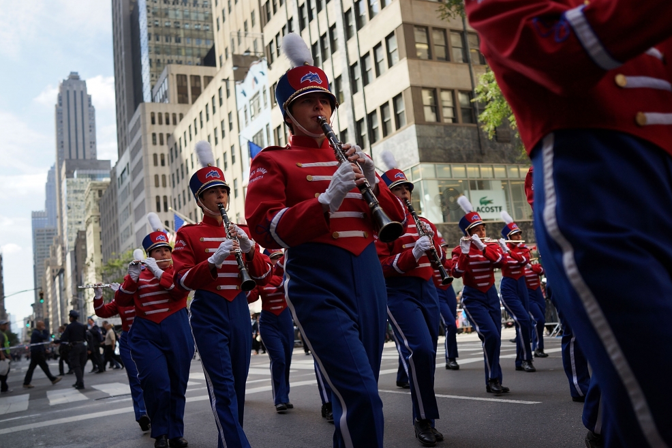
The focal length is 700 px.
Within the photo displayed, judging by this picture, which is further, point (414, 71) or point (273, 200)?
point (414, 71)

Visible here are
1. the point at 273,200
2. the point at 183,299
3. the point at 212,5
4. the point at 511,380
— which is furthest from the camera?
the point at 212,5

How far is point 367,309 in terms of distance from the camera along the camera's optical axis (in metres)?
3.70

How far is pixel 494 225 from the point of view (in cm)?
3360

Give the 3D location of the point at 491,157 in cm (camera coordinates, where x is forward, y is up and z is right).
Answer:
(3453, 328, 772)

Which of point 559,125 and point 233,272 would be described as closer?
point 559,125

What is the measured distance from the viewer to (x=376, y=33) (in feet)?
115

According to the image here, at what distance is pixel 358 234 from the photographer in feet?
12.5

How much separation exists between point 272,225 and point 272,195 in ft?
0.80

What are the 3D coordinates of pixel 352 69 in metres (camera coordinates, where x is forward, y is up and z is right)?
(37.63, 8.32, 0.86)

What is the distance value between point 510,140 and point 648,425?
34.8 m

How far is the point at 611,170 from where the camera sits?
5.95ft

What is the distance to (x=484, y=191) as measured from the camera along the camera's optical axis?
34.1 metres

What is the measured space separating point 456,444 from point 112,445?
3.94m

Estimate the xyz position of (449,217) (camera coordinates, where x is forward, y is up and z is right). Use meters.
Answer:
(33.32, 0.29, 5.42)

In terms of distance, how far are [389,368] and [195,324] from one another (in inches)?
311

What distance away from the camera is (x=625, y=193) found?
180 cm

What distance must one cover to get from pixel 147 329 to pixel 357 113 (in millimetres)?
30709

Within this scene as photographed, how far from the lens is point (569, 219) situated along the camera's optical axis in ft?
6.07

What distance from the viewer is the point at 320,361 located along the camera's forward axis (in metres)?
3.48

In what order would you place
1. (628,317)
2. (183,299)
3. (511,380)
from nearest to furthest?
(628,317) < (183,299) < (511,380)

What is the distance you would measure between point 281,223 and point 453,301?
10533 millimetres

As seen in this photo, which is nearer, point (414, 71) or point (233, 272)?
point (233, 272)
